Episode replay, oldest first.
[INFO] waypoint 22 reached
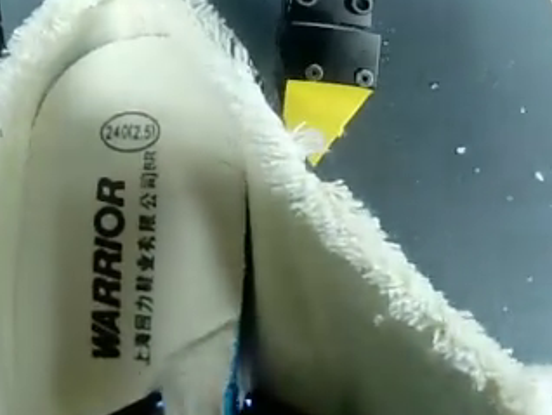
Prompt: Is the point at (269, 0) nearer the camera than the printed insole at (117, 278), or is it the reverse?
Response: the printed insole at (117, 278)

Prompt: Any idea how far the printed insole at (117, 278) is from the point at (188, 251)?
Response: Just about 2.2 centimeters.

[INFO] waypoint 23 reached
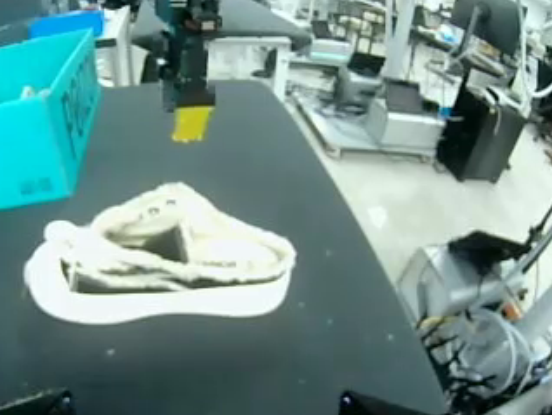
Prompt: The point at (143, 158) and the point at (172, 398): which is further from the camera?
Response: The point at (143, 158), I'd say.

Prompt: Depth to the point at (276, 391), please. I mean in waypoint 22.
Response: 9.6 centimeters.

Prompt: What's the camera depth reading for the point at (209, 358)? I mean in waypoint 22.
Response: 10.0 centimeters, roughly.

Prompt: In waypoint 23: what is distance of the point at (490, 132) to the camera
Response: Close to 194.7 centimeters.

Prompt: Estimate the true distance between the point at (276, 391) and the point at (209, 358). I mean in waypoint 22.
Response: I get 2.2 centimeters.

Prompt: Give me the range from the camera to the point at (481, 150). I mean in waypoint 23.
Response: Roughly 202.4 centimeters.

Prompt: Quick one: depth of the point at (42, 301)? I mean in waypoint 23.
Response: Maybe 29.6 centimeters.

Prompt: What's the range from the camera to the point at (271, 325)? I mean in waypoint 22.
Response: It's roughly 9.5 centimeters from the lens.

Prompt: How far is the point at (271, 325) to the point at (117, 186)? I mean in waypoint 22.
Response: Straight line: 5.8 centimeters.

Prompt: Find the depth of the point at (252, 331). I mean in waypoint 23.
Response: I'd estimate 33.8 centimeters.

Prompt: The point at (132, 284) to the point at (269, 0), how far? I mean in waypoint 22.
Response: About 11.3 centimeters apart.

